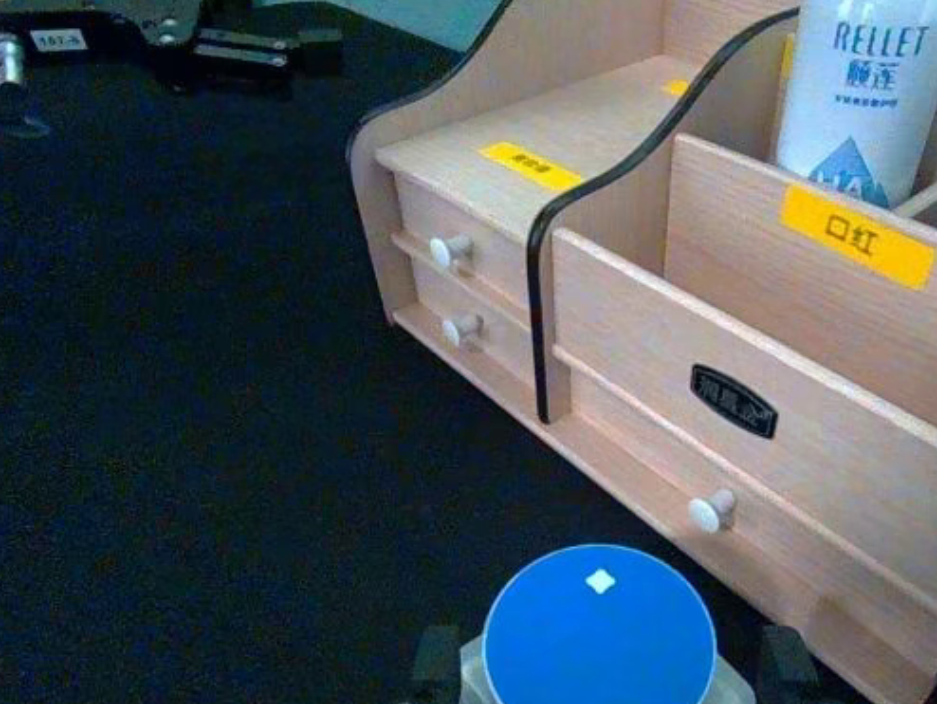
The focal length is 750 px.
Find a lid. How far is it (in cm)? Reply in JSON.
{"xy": [600, 636], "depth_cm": 17.2}
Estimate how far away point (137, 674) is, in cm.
23.1
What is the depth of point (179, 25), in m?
0.300
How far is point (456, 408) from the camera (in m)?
0.315
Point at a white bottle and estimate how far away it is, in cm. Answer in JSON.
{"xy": [881, 19], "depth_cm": 19.6}
